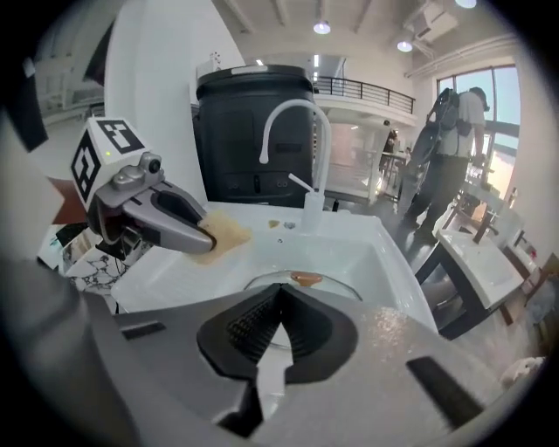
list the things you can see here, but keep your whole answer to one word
sink

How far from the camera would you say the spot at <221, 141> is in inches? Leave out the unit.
19.0

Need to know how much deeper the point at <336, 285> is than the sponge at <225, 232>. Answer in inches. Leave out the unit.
10.0

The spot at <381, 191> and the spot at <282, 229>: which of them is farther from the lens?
spot at <381, 191>

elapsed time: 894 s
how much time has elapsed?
894 seconds

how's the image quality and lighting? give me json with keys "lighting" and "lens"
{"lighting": "bright", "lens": "wide-angle with dark corners"}

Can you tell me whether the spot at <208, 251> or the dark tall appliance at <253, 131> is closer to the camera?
spot at <208, 251>

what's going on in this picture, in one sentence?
a gripper with black fingers faces a white basin with a curved white tap, while another gripper with a black and white marker holds a yellowish sponge on the left, in a bright room with a railing and windows behind.

